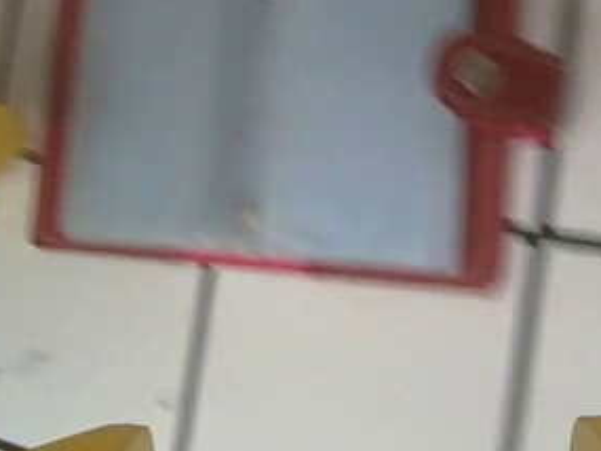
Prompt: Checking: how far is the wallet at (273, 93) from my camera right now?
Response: 9.8 in

